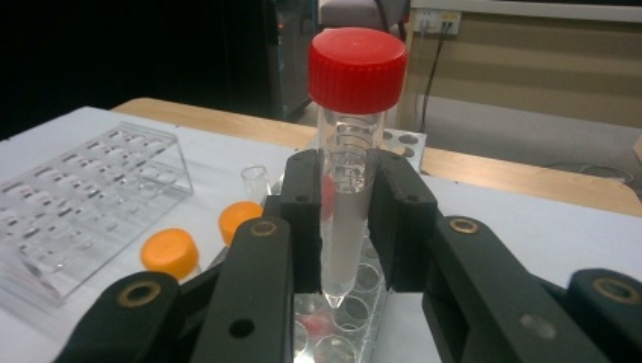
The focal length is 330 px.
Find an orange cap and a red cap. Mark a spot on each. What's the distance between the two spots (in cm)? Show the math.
Orange cap: pixel (168, 251), depth ≈ 13.1 cm
Red cap: pixel (358, 55), depth ≈ 6.0 cm
Gap in the image plane ≈ 8.5 cm
Depth gap = 13.1 - 6.0 = 7.1 cm
Distance = √(gap in the image plane² + depth gap²) = √(8.5² + 7.1²) = 11.1 cm
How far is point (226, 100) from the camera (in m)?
1.509
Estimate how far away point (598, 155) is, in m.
1.695
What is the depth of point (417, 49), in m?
1.373
